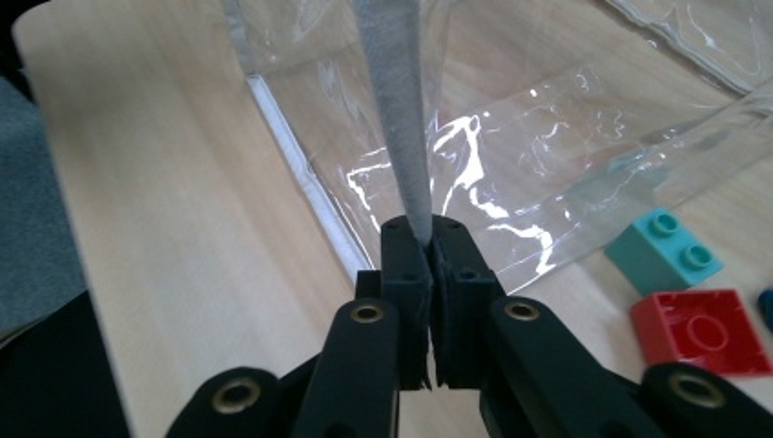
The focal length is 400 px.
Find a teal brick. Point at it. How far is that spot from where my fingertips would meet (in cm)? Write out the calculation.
Where the fingertips would meet: pixel (417, 249), depth ~ 11.2 cm
Teal brick: pixel (664, 249), depth ~ 16.1 cm
Forward = object depth - fingertip depth = 16.1 - 11.2 = 4.9 cm
Right of the fingertips ~ 10.6 cm
Down from the fingertips ~ 0.4 cm
Distance = sqrt(forward**2 + right**2 + down**2) = sqrt(4.9**2 + 10.6**2 + 0.4**2) = 11.7 cm
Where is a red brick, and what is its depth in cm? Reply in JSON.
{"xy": [699, 331], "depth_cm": 15.9}
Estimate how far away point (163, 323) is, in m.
0.184
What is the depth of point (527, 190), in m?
0.205
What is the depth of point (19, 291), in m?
0.937
